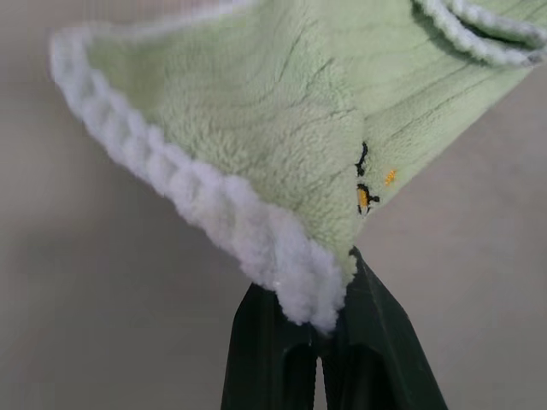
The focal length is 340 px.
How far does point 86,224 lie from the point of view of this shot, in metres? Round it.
0.12 metres
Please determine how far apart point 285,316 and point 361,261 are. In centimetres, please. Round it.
2 centimetres
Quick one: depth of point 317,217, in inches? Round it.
3 inches
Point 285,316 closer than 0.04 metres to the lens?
nope
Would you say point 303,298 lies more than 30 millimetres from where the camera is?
yep
